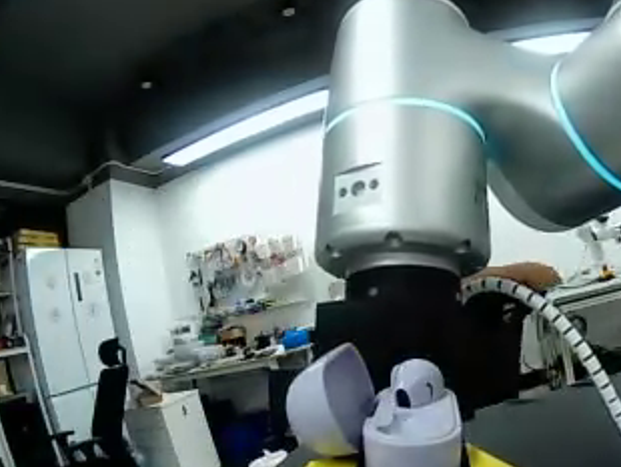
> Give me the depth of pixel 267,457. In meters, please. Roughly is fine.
2.24 meters or so.
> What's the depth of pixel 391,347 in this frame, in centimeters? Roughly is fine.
Looks like 18 centimeters.
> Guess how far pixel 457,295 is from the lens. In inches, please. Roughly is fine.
8 inches or so.
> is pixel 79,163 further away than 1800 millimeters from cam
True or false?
True
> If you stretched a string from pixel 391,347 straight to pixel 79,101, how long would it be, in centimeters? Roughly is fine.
It's about 424 centimeters.
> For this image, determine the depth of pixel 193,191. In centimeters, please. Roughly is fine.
Estimated at 399 centimeters.
